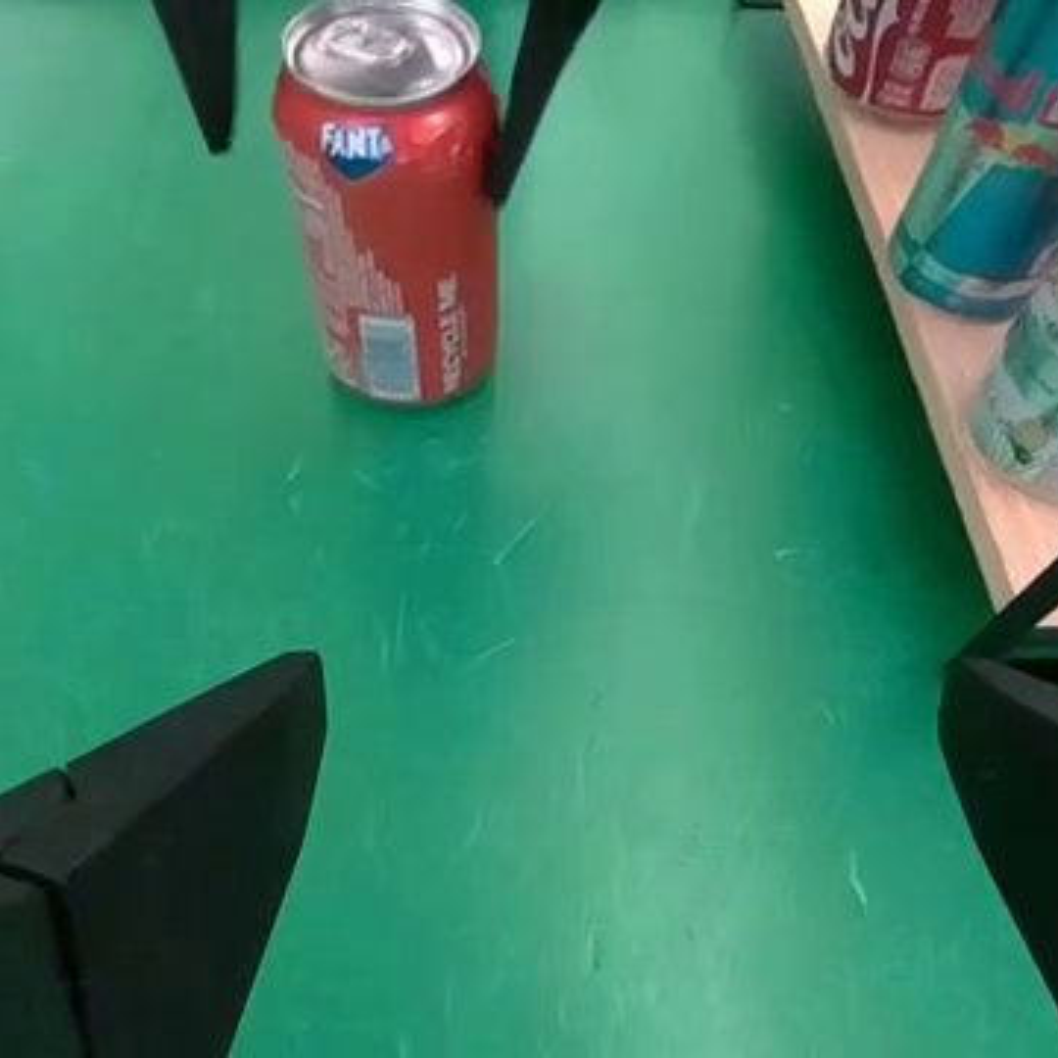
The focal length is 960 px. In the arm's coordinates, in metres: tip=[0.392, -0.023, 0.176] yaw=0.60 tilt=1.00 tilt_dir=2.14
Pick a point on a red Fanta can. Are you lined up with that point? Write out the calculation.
Red Fanta can: pixel (383, 201)
Going straight down, the gripper lands at: (554, 1002)
Gap right in the image ≈ -0.052 m
Gap up in the image ≈ 0.184 m
Image right, in the arm's axes = (cos(yaw), sin(yaw)) = (cos(0.60), sin(0.60)) = (0.825, 0.565)
Image up, in the arm's axes = (-sin(yaw), cos(yaw)) = (-0.565, 0.825)
Move = gap right × image right + gap up × image up = -0.052 × (0.825, 0.565) + 0.184 × (-0.565, 0.825) = (-0.147, 0.122) m
Target = tip + move = (0.392, -0.023) + (-0.147, 0.122) = (0.245, 0.099) m
Length of the move = √((-0.147)² + 0.122²) = 0.191 m
Lined up (within 0.02 m)? 0.191 ≥ 0.02, so no
